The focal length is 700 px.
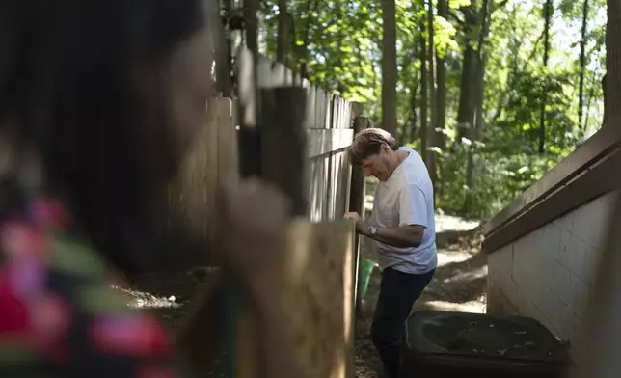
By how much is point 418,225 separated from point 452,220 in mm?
10160

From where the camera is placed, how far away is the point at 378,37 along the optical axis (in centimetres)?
1380

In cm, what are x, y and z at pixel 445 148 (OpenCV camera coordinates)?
(334, -99, 1723)

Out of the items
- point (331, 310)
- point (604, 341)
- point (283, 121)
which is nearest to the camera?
point (604, 341)

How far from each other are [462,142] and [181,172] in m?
15.2

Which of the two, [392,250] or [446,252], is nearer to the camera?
[392,250]

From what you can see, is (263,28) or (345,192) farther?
(263,28)

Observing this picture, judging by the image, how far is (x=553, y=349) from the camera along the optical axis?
357cm

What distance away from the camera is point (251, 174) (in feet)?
3.26

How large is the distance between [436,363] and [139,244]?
2939 mm

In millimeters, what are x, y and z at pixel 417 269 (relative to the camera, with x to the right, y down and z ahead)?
(653, 493, 4281)

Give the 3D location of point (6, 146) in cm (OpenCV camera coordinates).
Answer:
(-37, -5, 84)

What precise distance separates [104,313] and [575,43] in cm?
2125

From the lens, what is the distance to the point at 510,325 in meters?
4.05

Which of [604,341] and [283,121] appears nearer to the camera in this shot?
[604,341]

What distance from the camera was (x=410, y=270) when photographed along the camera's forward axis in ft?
14.0

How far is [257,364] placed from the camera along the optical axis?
3.04 feet

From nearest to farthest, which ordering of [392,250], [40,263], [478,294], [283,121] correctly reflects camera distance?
[40,263] < [283,121] < [392,250] < [478,294]

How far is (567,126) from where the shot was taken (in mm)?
17047

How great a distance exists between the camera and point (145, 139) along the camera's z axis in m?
0.87

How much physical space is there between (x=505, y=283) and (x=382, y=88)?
3975 millimetres

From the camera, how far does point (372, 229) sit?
4023 millimetres

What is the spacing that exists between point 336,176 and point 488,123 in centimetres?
1923
